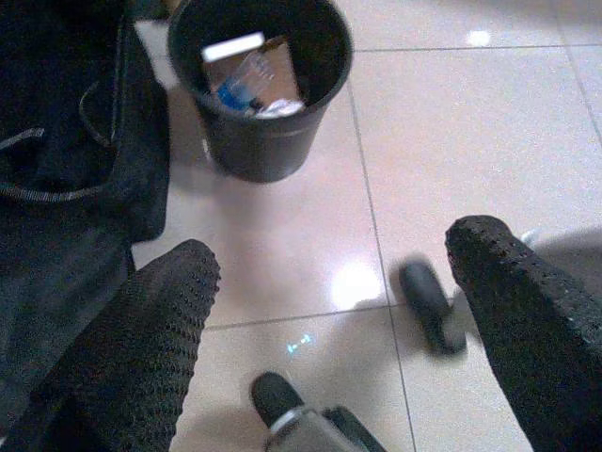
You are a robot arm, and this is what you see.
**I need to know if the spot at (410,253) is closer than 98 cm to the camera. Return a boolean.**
true

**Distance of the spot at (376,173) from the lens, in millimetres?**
733

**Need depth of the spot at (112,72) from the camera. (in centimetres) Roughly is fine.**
55

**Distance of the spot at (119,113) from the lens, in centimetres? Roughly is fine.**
50

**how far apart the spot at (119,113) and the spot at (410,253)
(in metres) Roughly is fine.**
0.52

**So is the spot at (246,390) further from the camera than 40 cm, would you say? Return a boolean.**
true

